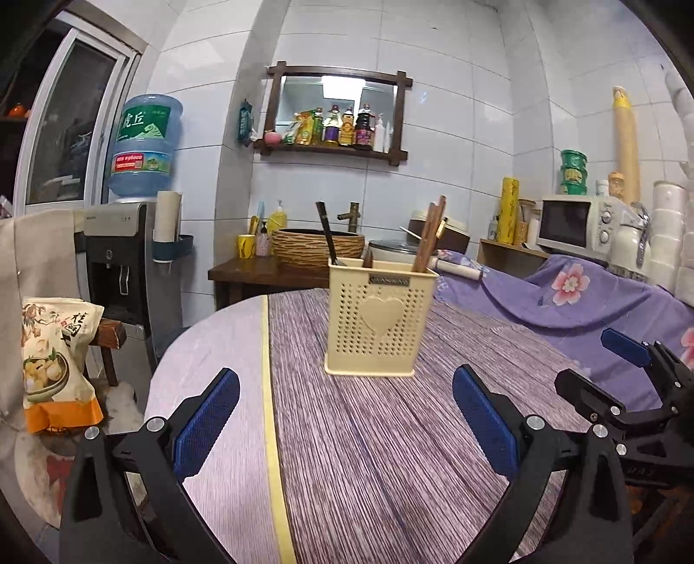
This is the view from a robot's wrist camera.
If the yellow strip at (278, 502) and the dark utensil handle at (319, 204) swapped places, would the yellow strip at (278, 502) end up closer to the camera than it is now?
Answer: no
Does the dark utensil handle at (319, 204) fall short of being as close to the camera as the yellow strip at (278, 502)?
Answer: yes
